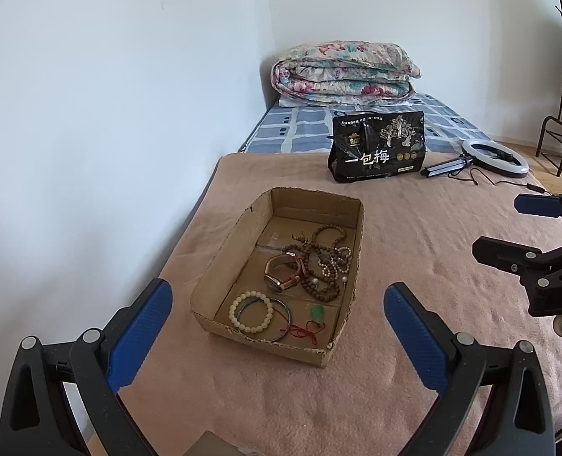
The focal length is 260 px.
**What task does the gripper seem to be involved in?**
Handling jewellery in a box

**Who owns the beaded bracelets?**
Can't tell from the photo

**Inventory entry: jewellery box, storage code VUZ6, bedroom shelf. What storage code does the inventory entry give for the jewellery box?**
The storage code given is VUZ6.

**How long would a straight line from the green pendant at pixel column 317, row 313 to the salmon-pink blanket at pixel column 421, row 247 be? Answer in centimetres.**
approx 21.3 cm

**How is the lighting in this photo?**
The scene is lit brightly and fairly evenly, with a pale wall on the left.

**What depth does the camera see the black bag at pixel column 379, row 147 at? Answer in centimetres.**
52.3 cm, roughly.

